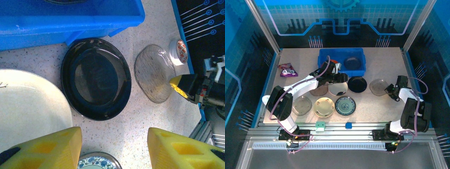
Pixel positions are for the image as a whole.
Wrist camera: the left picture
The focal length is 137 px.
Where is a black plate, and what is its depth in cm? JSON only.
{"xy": [95, 79], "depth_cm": 25.7}
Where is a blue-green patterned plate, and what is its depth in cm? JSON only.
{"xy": [98, 162], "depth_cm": 23.8}
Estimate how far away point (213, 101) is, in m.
0.31
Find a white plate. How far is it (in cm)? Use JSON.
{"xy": [31, 105], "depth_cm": 18.9}
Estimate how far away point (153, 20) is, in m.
0.42
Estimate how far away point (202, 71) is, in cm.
56.6
